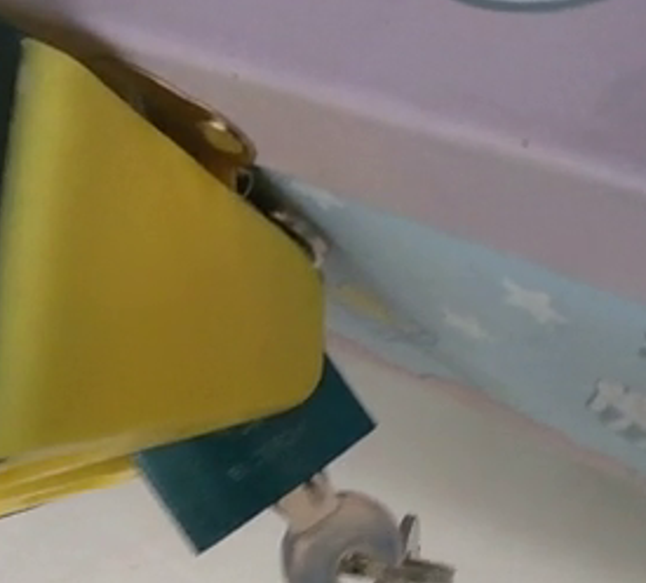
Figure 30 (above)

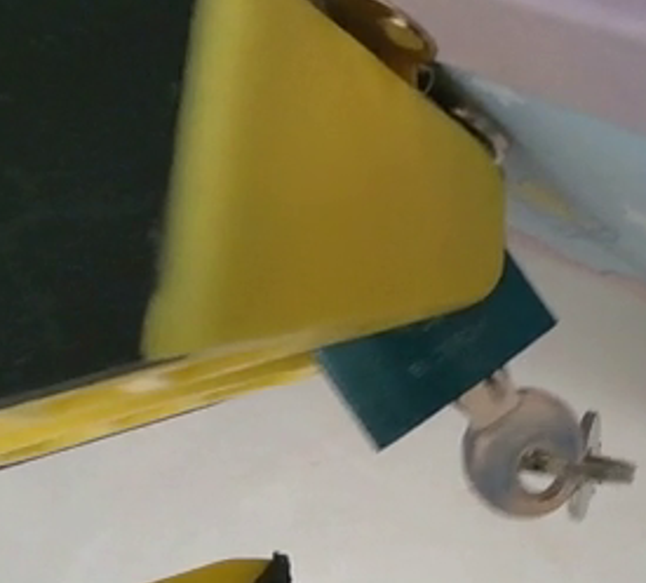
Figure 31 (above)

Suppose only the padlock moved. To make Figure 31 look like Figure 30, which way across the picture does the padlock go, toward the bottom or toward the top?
toward the bottom

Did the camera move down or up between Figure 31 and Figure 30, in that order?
up

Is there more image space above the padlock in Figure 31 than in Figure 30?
no

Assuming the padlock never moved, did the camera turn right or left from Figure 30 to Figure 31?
left

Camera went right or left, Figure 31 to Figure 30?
right

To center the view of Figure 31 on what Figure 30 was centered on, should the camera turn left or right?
right

